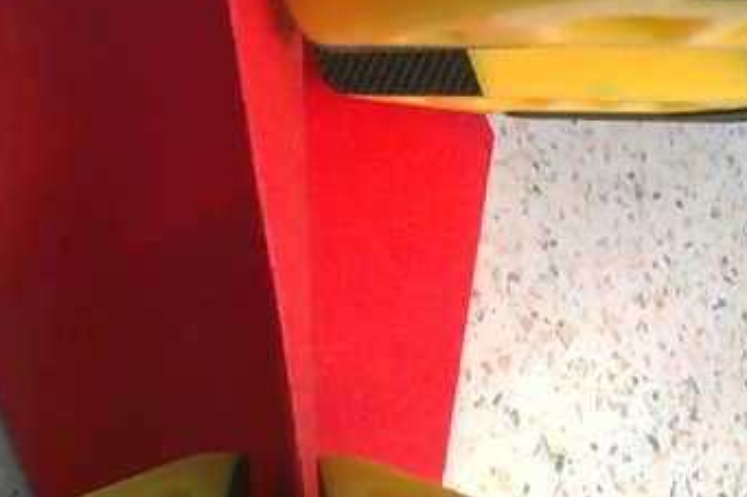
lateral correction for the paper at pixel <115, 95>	left
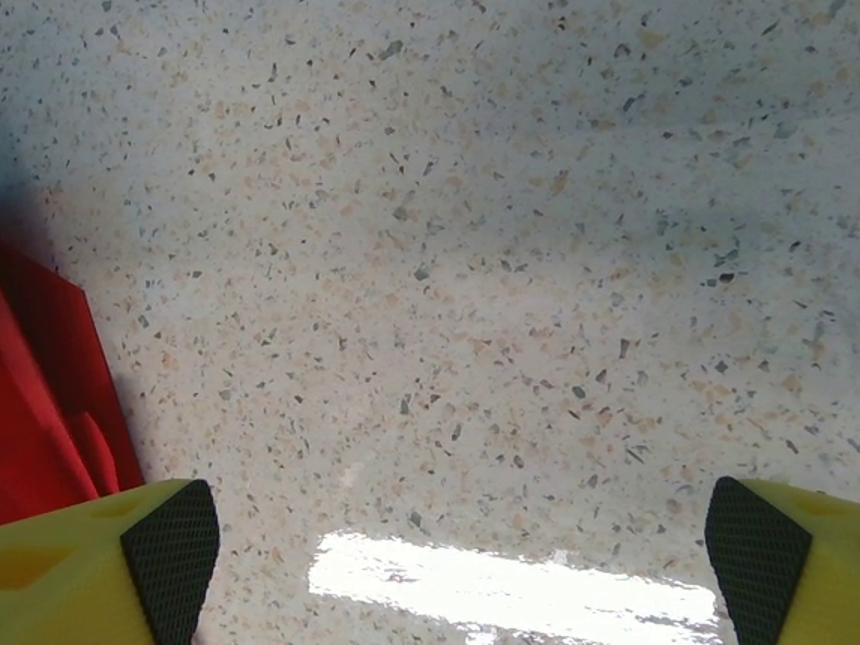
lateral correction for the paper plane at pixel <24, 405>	left
